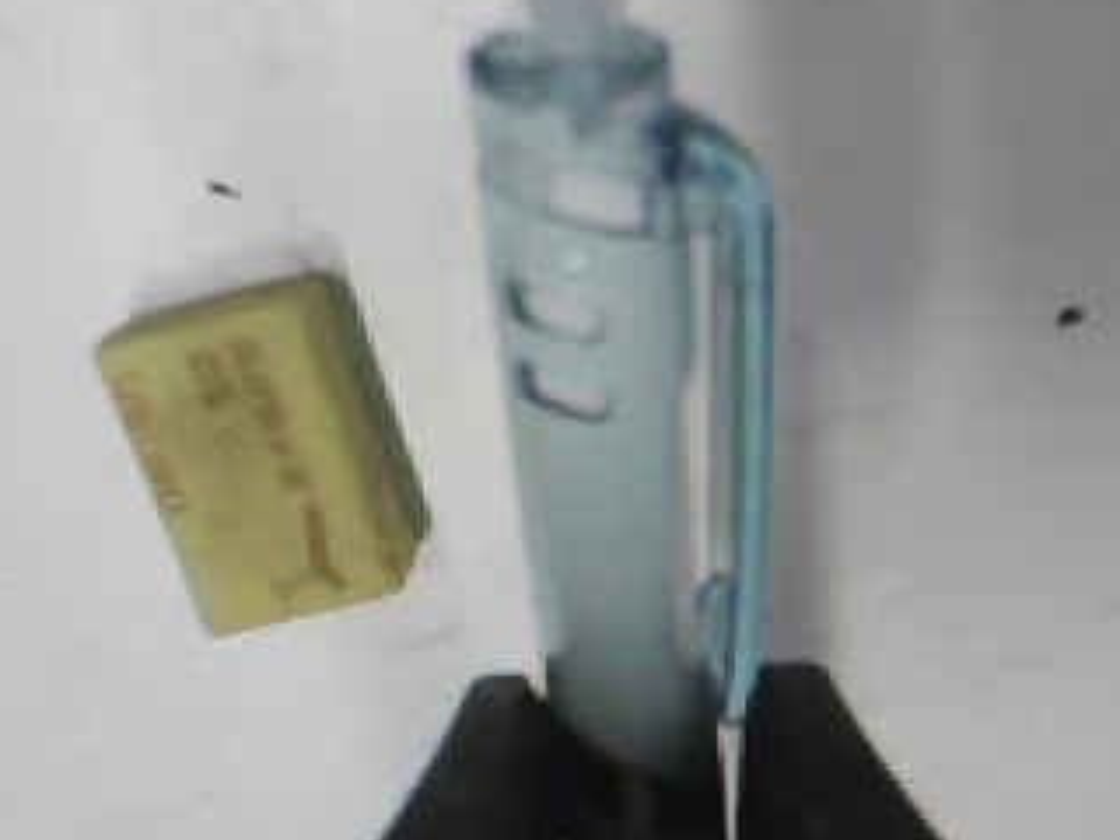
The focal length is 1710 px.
I want the one farther from the camera, the pale-blue pen seen at (607, 376) or the small yellow eraser seen at (260, 453).
the small yellow eraser

How broad is the small yellow eraser seen at (260, 453)? Give it in centimeters.
2.6 cm

